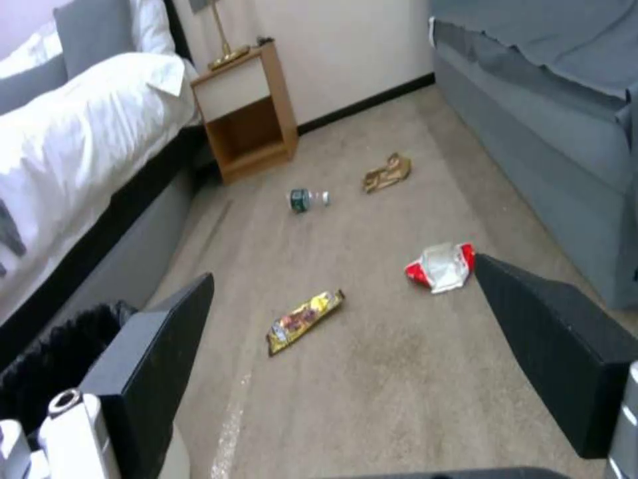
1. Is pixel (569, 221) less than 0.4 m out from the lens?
no
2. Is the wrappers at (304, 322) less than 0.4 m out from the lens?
no
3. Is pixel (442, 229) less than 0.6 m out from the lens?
no
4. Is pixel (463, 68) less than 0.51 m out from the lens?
no
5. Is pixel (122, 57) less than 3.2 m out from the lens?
yes
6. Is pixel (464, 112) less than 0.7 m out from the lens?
no
